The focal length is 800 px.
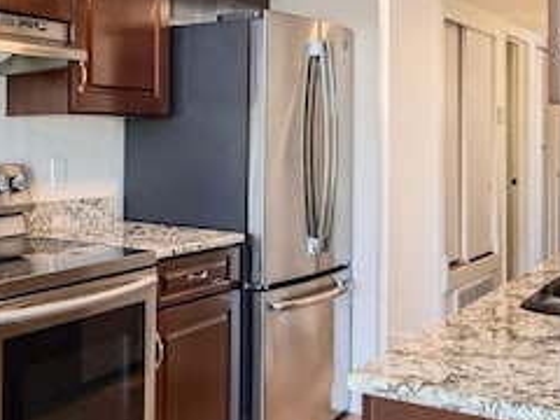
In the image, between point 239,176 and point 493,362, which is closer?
point 493,362

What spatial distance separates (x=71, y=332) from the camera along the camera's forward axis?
2.39 metres

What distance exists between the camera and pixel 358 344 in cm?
409

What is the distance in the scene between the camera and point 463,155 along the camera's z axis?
5.47 meters

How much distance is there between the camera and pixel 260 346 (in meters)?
3.36

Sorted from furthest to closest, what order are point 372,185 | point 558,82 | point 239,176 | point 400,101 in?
point 400,101 > point 372,185 > point 239,176 > point 558,82

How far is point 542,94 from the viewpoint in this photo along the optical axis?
7.16 meters

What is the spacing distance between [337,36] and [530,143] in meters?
3.68

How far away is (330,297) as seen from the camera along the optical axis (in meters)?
3.76

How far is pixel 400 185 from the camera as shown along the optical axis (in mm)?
4992

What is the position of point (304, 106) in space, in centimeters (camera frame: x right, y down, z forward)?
(9, -45, 351)

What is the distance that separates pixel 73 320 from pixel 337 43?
195 centimetres

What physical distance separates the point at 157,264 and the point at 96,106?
68 centimetres

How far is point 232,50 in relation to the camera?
3.34m

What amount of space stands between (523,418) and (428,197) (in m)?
3.79

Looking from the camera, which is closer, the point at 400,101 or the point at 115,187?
the point at 115,187

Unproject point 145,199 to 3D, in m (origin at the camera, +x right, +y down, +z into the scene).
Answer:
(-0.60, -0.05, 3.58)

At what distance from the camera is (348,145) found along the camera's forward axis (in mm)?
3912

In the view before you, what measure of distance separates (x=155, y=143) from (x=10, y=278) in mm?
1514

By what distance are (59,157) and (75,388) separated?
3.82 feet

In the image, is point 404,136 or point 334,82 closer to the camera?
point 334,82

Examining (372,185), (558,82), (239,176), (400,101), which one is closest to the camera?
(558,82)

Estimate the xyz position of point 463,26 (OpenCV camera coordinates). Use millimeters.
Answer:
(1135, -1184, 5435)
